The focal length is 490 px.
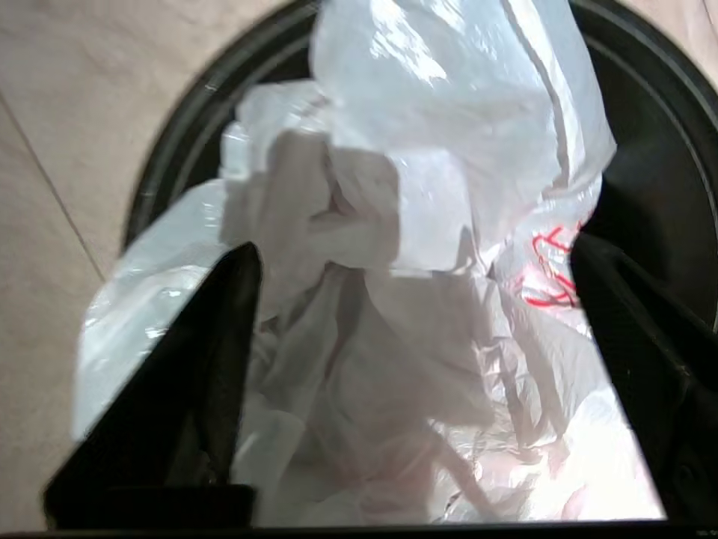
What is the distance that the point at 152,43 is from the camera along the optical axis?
43.6 cm

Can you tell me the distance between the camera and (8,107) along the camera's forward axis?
44.5cm

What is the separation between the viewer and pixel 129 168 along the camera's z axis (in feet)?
1.476

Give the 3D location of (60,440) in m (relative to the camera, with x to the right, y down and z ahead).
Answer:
(-0.291, 0.167, 0.478)

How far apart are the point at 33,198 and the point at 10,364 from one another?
0.162 m

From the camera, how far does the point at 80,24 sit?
432 millimetres

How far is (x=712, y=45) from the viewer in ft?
1.470

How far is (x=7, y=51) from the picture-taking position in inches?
17.18

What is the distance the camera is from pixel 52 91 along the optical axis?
44.2cm

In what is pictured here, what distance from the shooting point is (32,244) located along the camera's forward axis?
1.506ft

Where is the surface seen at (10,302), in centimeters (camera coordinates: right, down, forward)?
(-32.8, 3.2, 46.5)

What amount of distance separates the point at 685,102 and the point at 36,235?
0.508 meters

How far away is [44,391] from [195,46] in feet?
1.164

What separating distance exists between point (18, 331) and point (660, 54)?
0.542 metres

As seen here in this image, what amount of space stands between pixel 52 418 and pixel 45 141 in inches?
10.31

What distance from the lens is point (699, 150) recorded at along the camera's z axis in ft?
0.638

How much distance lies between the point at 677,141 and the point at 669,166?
0.041 ft

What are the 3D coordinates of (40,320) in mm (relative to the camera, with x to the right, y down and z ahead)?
(-301, 48, 466)
